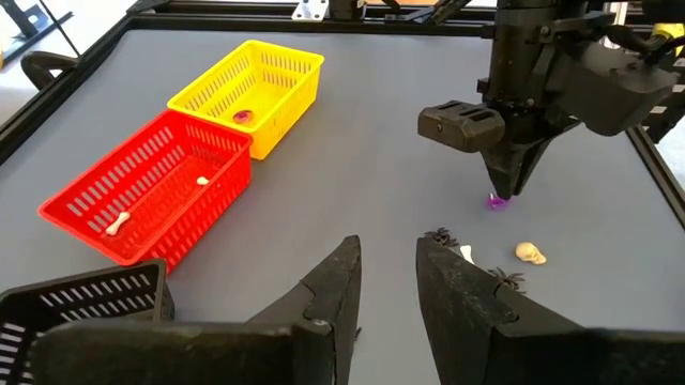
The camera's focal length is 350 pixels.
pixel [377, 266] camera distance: 30.4 centimeters
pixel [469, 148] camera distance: 22.1 centimeters
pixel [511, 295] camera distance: 6.7 centimeters
